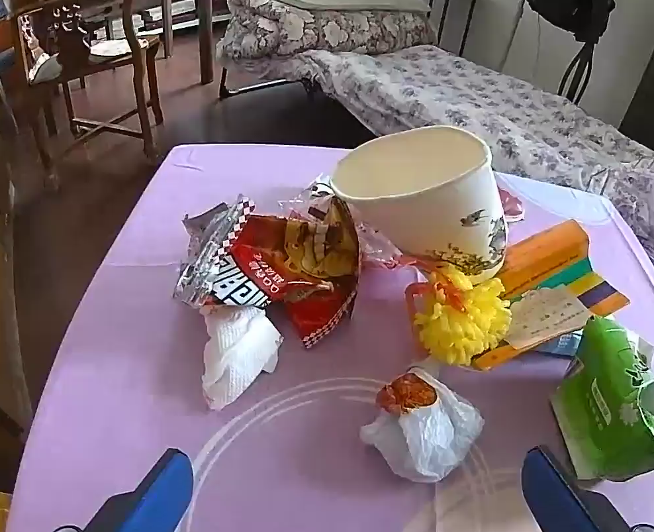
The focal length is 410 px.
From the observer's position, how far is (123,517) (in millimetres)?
66

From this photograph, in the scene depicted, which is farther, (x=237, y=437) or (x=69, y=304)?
(x=69, y=304)

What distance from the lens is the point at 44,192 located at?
1.223m

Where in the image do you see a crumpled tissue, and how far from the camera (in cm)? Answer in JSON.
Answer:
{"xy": [239, 356], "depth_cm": 18.9}

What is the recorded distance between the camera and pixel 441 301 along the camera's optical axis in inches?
7.50

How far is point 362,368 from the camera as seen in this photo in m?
0.211

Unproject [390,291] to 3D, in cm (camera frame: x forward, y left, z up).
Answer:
(25.3, -4.0, -1.6)

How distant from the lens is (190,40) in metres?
2.729

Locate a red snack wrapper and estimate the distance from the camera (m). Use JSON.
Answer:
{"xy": [279, 269], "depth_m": 0.202}

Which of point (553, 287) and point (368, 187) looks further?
point (553, 287)

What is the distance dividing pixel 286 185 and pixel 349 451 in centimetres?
22.4

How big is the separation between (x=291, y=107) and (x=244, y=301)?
5.439ft

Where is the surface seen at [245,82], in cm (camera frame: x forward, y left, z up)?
(186.3, 40.9, 92.3)

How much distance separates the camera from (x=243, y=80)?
1.875m

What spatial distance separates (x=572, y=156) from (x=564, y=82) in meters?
0.605

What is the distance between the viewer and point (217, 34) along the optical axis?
96.44 inches

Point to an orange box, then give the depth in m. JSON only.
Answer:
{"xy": [549, 263], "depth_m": 0.214}

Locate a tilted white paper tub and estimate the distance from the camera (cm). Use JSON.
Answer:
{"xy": [424, 197], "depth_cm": 16.6}

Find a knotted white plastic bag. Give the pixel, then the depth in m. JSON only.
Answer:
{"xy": [424, 429], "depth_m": 0.158}

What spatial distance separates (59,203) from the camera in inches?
46.02

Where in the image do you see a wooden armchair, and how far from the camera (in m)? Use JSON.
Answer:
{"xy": [94, 57], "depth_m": 0.983}

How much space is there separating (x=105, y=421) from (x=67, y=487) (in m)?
0.042

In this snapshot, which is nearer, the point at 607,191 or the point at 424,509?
the point at 424,509
